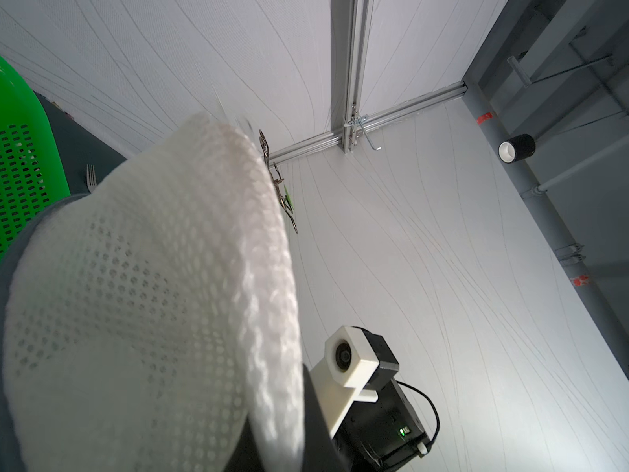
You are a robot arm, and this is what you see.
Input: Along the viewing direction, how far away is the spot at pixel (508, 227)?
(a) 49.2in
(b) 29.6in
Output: b
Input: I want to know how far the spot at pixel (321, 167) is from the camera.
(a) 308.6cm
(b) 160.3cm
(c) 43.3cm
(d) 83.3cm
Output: d
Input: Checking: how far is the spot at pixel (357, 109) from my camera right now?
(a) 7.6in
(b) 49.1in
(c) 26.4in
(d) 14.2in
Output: c
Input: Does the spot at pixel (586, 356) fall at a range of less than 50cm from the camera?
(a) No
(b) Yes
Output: a
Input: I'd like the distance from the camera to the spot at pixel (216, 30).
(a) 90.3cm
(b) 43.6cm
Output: b
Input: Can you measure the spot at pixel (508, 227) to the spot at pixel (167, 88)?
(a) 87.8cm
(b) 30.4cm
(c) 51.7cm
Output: a
